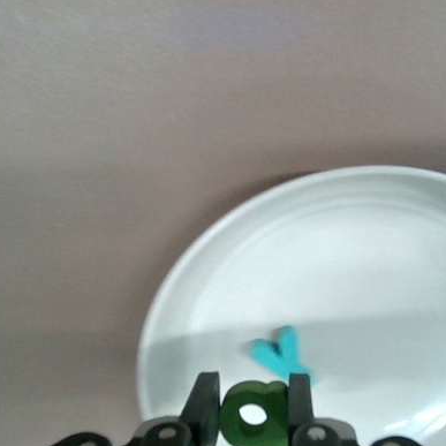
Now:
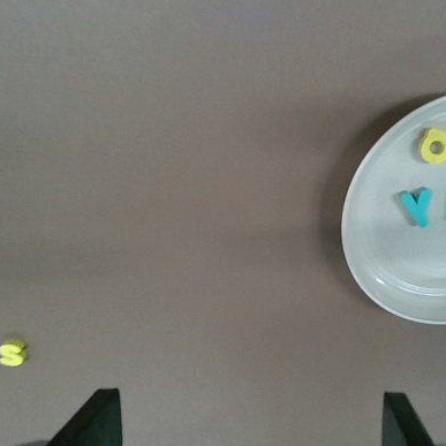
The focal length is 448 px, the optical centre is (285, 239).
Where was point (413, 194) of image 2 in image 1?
[278, 338]
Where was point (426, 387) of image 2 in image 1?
out of view
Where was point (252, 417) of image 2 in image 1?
out of view
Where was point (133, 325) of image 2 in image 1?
out of view
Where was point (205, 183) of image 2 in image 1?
out of view
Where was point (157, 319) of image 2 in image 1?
out of view
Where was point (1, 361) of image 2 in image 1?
out of view
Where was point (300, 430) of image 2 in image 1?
out of view
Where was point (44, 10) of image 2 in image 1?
out of view
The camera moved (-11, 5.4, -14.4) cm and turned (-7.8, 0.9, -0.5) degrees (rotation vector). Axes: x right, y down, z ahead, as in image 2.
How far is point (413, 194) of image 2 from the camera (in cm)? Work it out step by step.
In image 1: (278, 338)
Lens distortion: small
With the camera's turn undone = (278, 338) rotated by (7.8, -0.9, 0.5) degrees = (271, 275)
Disparity in x = 271 - 413 = -142 px
Pixels from centre = 271 - 285 = -14 px
Depth = (focal length * move right - pixels from centre * move ahead) / disparity = (448 * (-11) - (-14) * (-14.4)) / (-142) = (-4928 - 201.6) / (-142) = -5129.6 / (-142) = 36.1 cm
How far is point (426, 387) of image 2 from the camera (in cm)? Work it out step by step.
In image 1: out of view, so can't triangulate
Depth ~ 45.4 cm
